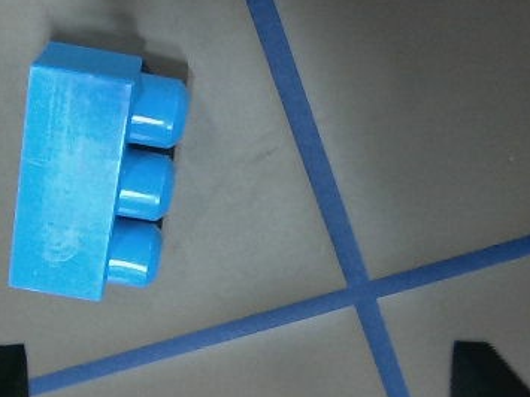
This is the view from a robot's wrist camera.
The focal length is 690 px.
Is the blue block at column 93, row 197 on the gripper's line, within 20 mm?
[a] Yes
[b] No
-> b
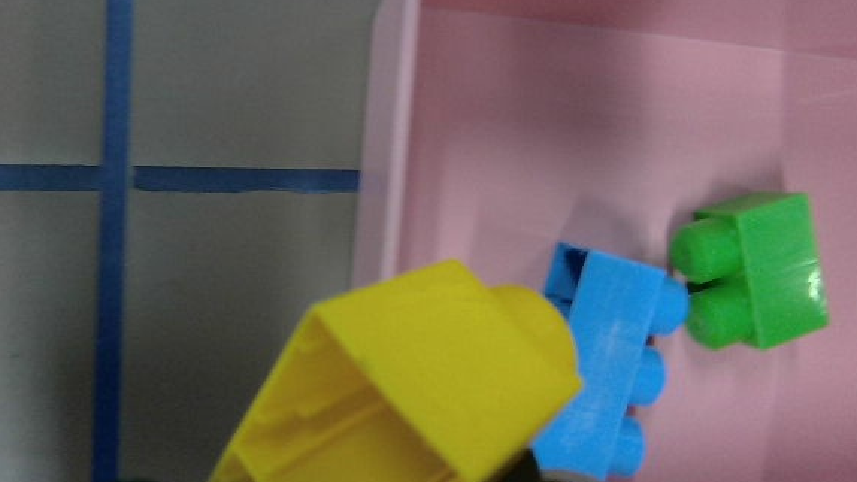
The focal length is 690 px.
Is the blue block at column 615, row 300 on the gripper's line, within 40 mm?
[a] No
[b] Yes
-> a
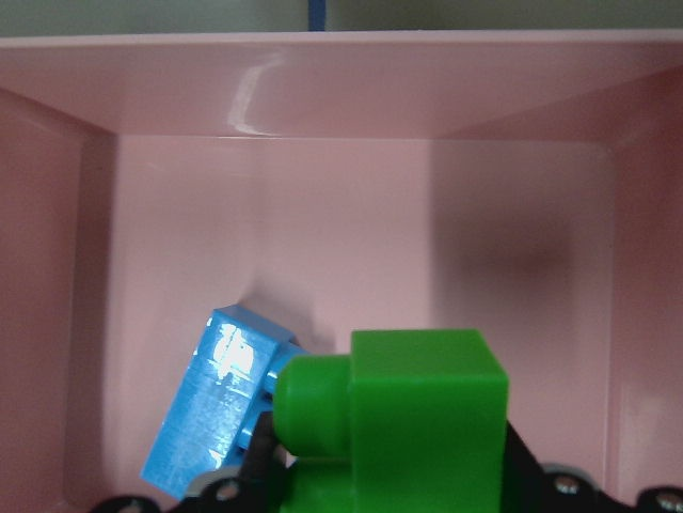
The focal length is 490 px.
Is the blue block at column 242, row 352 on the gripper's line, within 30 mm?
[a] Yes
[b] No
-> b
